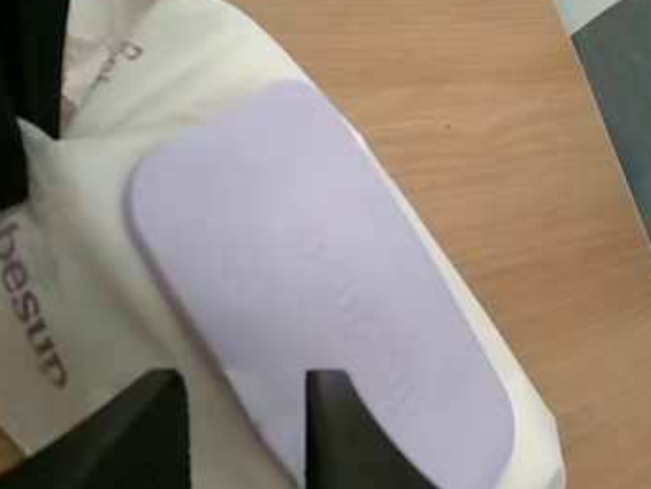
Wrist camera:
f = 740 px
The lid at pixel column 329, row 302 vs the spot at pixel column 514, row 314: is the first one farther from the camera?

no

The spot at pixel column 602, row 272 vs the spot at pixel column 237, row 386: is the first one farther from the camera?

yes

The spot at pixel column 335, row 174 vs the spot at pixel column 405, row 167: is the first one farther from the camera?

no

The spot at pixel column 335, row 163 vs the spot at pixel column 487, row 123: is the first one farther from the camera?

no

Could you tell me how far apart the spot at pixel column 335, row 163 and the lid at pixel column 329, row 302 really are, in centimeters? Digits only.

3.7

